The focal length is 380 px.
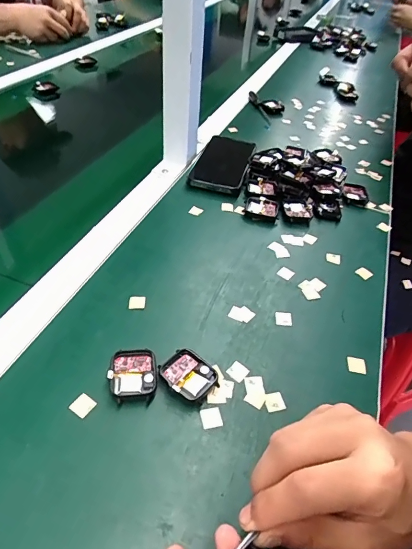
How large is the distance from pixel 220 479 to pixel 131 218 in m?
0.340

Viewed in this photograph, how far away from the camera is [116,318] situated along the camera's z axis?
0.363 m

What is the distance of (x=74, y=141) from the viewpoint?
1.400m

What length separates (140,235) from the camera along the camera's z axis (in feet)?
1.440

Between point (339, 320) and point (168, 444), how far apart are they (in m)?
0.211

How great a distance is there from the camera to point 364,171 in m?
0.630

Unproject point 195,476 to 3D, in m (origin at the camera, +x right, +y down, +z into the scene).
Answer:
(-0.007, 0.145, 0.273)

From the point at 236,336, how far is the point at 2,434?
0.675 ft

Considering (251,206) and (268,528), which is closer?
(268,528)

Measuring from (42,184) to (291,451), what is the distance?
151.9cm

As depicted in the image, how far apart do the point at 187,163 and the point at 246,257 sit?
0.217 m

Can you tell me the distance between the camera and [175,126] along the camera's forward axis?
1.783 ft

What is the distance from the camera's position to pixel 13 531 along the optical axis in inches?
9.52

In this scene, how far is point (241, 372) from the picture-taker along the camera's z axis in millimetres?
336

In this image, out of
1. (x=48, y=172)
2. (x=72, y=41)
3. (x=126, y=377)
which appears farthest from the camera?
(x=48, y=172)

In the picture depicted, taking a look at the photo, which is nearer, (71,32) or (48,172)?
(71,32)

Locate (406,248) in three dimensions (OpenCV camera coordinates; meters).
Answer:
(0.385, -0.049, 0.735)

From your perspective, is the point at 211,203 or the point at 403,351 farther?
the point at 403,351

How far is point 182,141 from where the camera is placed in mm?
560

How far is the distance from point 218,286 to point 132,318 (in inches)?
3.85

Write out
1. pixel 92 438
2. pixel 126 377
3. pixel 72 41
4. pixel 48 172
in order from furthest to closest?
pixel 48 172
pixel 72 41
pixel 126 377
pixel 92 438

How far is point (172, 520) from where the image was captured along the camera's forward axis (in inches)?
9.96

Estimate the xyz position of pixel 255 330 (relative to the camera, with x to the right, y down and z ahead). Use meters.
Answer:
(0.048, 0.055, 0.371)
